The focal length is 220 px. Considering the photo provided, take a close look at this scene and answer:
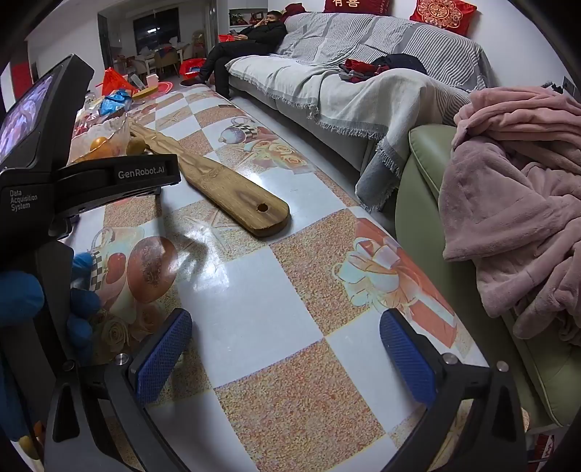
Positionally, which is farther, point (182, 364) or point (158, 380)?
point (182, 364)

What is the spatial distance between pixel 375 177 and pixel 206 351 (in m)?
0.72

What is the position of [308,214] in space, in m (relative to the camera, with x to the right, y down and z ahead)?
(0.016, -0.023, 0.152)

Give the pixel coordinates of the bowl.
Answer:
(113, 132)

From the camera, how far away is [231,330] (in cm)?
11.0

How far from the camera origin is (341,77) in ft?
2.42

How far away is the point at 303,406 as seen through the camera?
0.284 feet

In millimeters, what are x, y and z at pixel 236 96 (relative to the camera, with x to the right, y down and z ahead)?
(-456, -1419, 1709)

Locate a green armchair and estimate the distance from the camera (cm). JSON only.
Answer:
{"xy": [428, 188], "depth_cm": 49.8}

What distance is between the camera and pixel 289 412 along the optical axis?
85mm

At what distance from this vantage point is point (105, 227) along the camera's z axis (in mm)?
152

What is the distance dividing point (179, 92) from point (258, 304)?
517 millimetres

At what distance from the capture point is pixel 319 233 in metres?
0.14

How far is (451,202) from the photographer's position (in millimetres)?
359

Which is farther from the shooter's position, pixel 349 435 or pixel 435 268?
pixel 435 268

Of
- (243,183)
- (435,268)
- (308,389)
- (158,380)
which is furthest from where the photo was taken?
(435,268)

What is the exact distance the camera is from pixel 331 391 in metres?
0.09

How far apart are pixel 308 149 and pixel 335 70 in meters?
0.47
